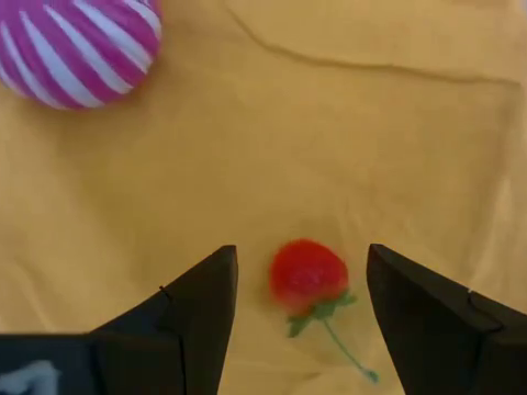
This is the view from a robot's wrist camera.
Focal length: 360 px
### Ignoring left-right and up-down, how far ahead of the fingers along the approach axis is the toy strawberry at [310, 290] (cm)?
0.6 cm from the fingertips.

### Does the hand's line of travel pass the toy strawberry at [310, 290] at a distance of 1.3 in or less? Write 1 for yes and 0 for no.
1

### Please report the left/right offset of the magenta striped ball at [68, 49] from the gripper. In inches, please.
Looks like 2.4 in left.

